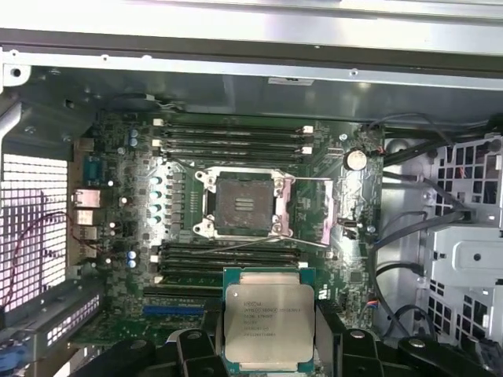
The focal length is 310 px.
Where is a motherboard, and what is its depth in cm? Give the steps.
Position in the image: (185, 196)
Edge pixels: (77, 228), (375, 231)
Size in pixels = sqrt((375 - 77)**2 + (231 - 228)**2) = 298 px
Actual size ~ 30.4 cm
Depth = focal length * actual size / size in pixels = 310 * 30.4 / 298 = 31.6 cm
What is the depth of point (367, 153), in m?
0.325
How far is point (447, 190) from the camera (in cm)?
31.4
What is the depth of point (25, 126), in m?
0.201
